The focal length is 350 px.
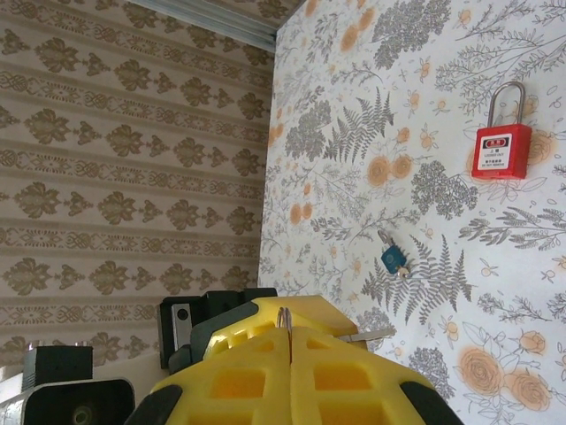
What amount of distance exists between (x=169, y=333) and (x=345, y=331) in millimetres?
101

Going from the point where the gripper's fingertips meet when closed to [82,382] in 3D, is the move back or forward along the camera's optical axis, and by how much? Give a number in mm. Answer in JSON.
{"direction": "forward", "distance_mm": 31}

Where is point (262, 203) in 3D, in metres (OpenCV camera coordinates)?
(-0.058, -0.022, 0.857)

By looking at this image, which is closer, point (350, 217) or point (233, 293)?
point (233, 293)

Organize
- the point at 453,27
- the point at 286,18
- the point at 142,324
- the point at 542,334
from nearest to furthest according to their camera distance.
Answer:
the point at 542,334
the point at 453,27
the point at 142,324
the point at 286,18

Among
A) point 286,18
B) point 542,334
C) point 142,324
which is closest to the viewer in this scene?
point 542,334

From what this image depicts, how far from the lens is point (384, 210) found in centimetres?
44.1

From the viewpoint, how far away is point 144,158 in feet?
2.397

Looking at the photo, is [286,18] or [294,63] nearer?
[294,63]

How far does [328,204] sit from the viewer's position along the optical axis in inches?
21.65

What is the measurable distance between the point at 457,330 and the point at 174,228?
1.946ft

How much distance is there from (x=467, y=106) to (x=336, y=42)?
302 millimetres

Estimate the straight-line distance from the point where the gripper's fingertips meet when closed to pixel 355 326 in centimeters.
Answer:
4.0

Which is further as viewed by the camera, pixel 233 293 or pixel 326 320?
pixel 233 293

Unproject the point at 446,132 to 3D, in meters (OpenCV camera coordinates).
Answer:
(0.173, -0.086, 0.371)

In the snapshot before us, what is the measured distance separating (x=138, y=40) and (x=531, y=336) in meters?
0.832

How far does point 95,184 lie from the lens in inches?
26.94

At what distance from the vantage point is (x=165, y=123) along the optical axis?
0.754m

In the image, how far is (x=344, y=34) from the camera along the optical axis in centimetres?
55.7

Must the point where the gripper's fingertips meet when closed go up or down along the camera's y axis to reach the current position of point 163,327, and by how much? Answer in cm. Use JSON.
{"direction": "down", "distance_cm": 2.4}

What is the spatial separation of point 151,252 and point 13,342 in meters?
0.278

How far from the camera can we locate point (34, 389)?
0.366 feet

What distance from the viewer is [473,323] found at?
32.2 centimetres

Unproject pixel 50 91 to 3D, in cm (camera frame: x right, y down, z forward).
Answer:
(-44.9, -23.1, 65.3)

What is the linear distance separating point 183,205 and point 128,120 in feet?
0.688

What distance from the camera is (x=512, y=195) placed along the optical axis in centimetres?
30.3

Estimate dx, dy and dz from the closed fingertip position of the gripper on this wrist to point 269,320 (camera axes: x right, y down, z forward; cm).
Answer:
(-0.7, 0.6, 3.9)
